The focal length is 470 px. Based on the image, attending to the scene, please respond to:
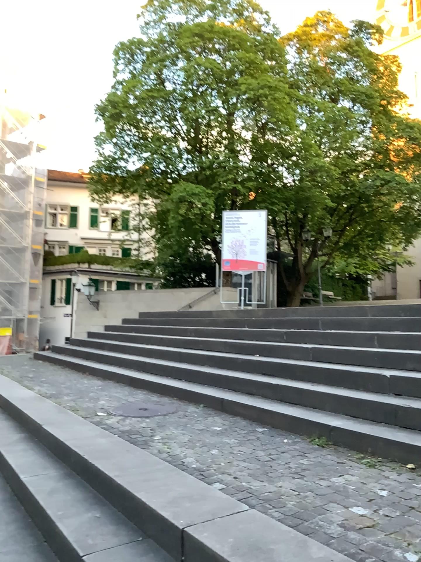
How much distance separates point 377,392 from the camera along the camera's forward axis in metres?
3.54

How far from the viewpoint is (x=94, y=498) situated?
8.30 ft

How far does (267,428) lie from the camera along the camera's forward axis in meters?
3.61

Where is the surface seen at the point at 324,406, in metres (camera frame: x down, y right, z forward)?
(1.00, 0.88, 3.58)

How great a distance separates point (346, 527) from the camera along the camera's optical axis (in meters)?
1.88

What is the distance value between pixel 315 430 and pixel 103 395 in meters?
2.42

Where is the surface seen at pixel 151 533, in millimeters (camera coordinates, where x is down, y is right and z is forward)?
(1109, -250, 2006)

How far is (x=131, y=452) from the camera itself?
9.39 ft

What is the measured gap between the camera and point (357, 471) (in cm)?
256

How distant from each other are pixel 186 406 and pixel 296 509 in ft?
8.15

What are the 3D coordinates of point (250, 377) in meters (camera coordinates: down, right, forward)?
(1.05, 0.41, 4.79)

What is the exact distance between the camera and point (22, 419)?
429cm

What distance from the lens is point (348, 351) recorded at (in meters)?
4.41

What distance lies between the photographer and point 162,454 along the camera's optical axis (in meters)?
2.91

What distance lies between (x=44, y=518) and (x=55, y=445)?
1108 mm
